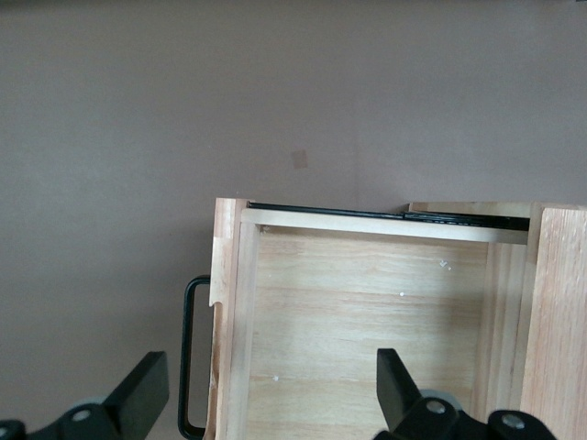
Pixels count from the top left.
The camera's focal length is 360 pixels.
Q: How far is the surface at (153, 263) from where the picture was taken?
A: ~605 mm
Q: Distance between the surface at (72, 289) and the surface at (442, 16) please
A: ~776 mm
Q: Camera distance of the surface at (72, 289)?
A: ~606 mm
Q: At what distance from the camera does the surface at (308, 124) appear?
A: ~596 mm
Q: Is distance camera to the surface at (94, 239) smaller than 400 mm?
A: No
Q: I need to know if the surface at (121, 299) is closer than 300 mm to the camera.
A: No
Q: Camera-to-surface at (442, 16) range?
A: ~589 mm
